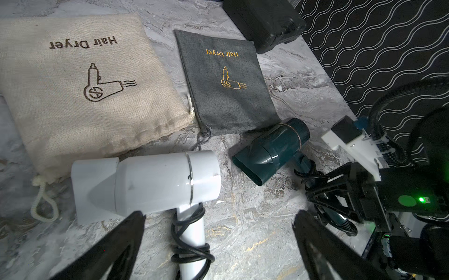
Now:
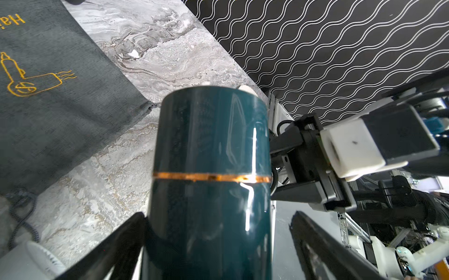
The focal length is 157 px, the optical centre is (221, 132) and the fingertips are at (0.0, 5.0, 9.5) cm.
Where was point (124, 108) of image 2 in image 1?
[264, 116]
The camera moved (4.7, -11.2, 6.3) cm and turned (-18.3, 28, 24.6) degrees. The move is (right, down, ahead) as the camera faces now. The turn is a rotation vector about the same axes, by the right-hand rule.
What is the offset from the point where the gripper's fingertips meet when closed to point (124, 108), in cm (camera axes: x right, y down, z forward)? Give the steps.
Same point in image 1: (264, 116)
Lens distortion: small
Without the rotation = (264, 116) rotated by (18.3, -28, -24.6) degrees = (164, 61)
Shift in y = 61 − 108 = -47 px
Pixels from centre = 61 − 132 = -71 px
Depth = (focal length × move down − pixels from centre × move ahead) / shift = (157 × (-11.2) − (-71) × 6.3) / (-47) = (-1758.4 − (-447.3)) / (-47) = -1311.1 / (-47) = 27.9 cm
Right of the camera ≈ -17.2 cm
Down from the camera ≈ -4.0 cm
From the fingertips = (right, down, depth) − fingertips = (-17.2, -4.0, 27.9) − (0.0, 5.0, 9.5) = (-17.2, -9.0, 18.4) cm
Is that point where the fingertips would close? no
